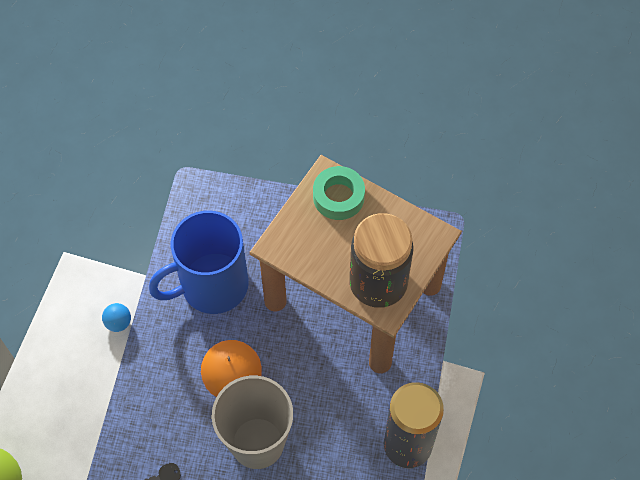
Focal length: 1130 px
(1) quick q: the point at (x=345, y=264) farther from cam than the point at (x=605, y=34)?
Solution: no
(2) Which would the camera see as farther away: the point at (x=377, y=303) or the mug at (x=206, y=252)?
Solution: The mug at (x=206, y=252) is farther.
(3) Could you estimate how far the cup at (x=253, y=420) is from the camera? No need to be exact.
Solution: Roughly 124 cm from the viewpoint.
